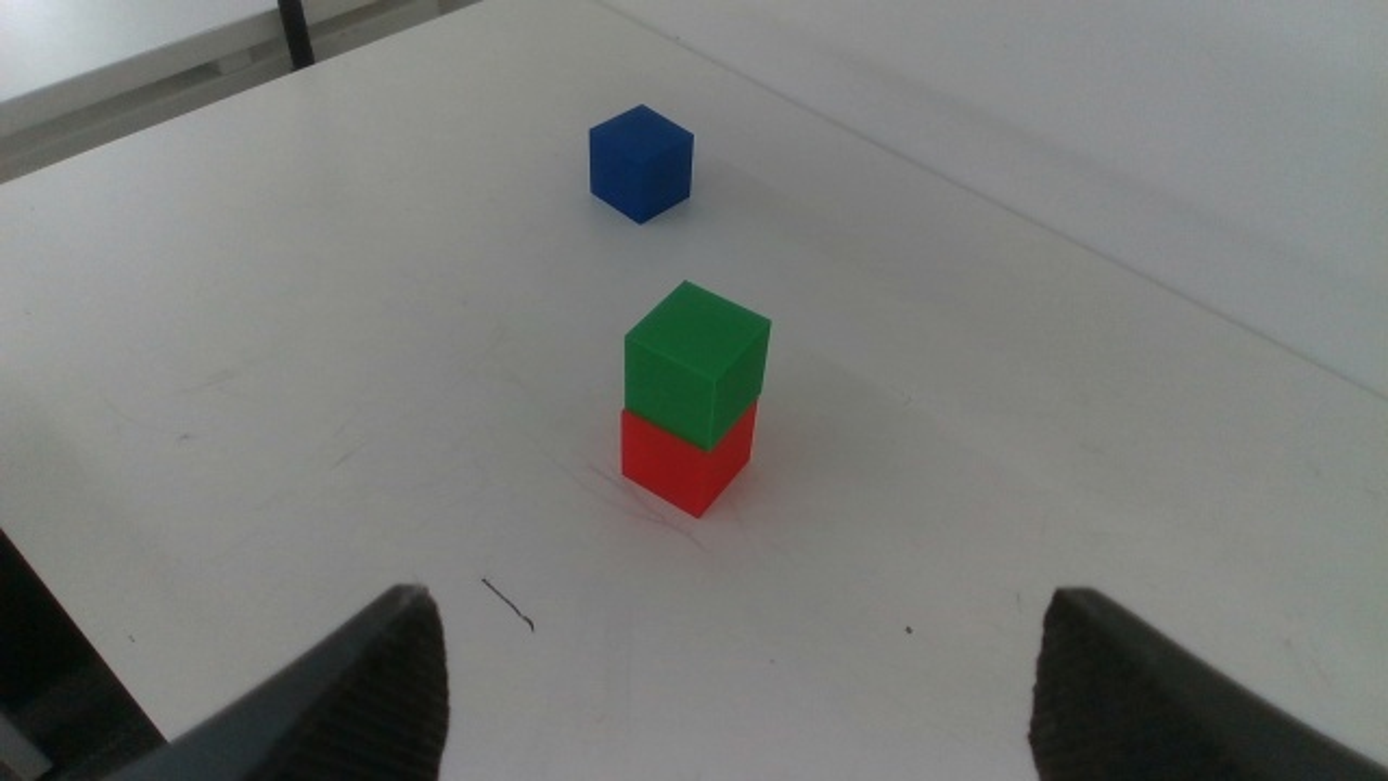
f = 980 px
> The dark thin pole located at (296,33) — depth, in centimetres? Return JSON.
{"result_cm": 81}
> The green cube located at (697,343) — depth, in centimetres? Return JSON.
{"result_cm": 45}
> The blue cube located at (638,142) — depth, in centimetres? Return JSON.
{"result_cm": 67}
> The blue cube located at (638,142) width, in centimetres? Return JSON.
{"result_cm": 7}
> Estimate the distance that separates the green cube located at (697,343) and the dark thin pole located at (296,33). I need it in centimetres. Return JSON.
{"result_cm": 56}
